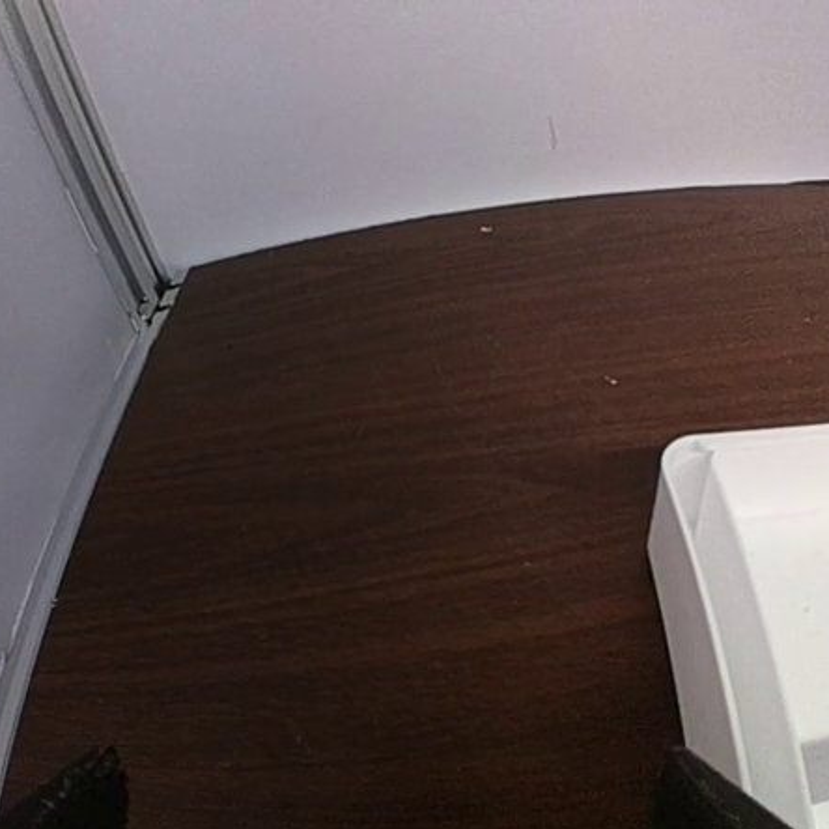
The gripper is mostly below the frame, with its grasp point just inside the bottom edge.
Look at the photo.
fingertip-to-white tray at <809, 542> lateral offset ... right 137 millimeters
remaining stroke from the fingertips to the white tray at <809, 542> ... 85 millimeters
